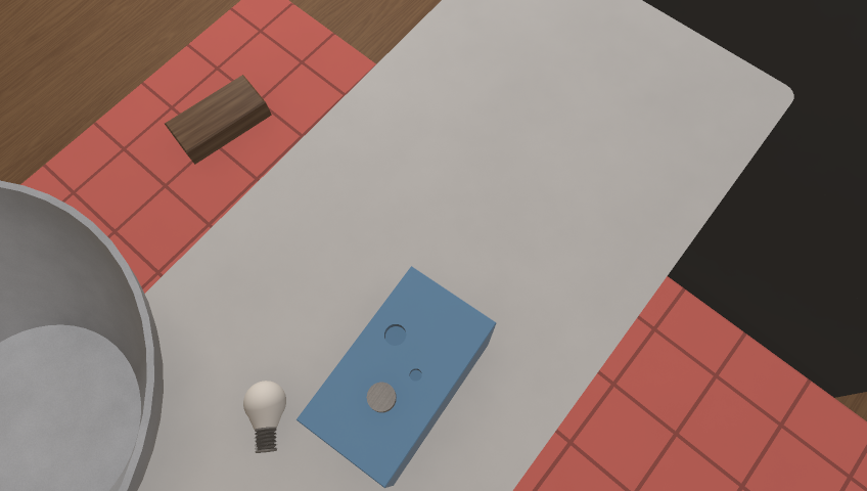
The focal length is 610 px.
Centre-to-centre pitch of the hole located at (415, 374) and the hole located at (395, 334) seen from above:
2.6 centimeters
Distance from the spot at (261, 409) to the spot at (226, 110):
22.3 centimeters
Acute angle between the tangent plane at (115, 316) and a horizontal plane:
59°
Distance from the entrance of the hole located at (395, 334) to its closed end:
0.6 centimeters
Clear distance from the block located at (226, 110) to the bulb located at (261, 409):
17.8 centimeters
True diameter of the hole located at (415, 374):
0.7 centimeters
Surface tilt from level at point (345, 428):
0°
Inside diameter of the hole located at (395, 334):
1.3 centimeters
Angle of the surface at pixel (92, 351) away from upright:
90°
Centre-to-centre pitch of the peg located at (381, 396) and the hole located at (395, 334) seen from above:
3.6 centimeters
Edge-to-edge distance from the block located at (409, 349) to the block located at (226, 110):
18.5 centimeters
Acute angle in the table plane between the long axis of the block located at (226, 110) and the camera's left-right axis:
38°
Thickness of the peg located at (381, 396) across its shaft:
1.6 centimeters
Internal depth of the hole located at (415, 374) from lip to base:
0.5 centimeters
